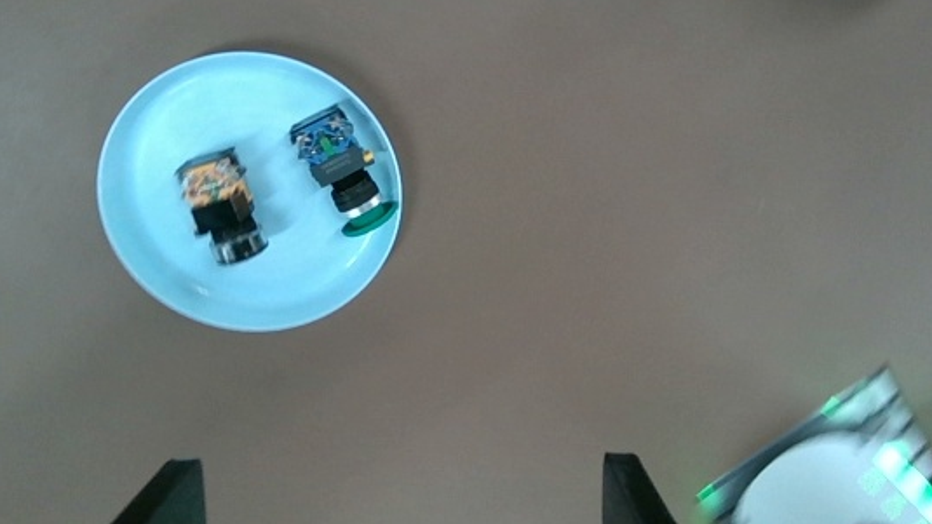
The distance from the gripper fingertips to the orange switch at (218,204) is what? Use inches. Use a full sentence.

Distance from the claw tips to the orange switch at (218,204) is estimated at 11.2 inches.

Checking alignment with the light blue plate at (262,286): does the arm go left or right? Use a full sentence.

With the gripper as reference, the light blue plate at (262,286) sits to the left.

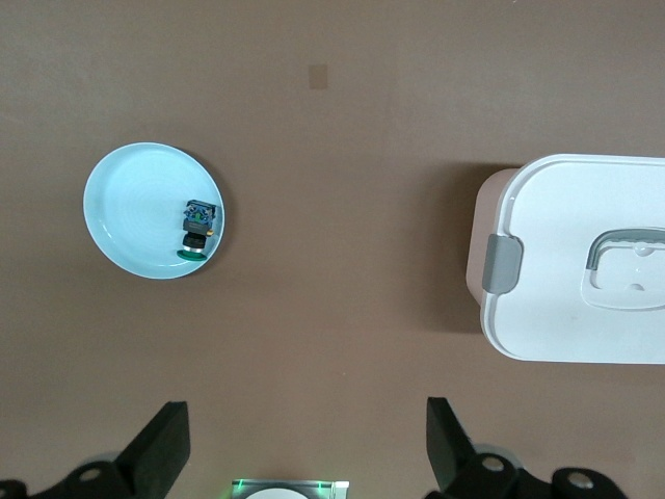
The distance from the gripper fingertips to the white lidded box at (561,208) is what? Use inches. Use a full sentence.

Distance from the claw tips to the white lidded box is estimated at 14.6 inches.

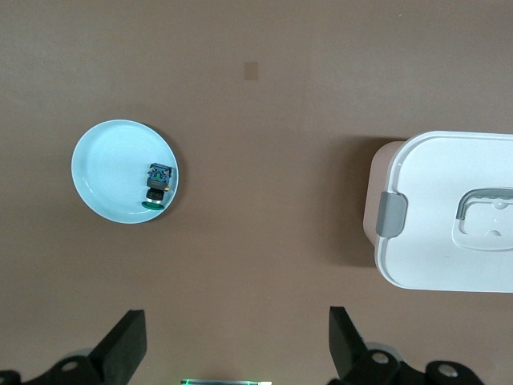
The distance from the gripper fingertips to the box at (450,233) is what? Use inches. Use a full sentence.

Distance from the claw tips to the box is estimated at 15.8 inches.

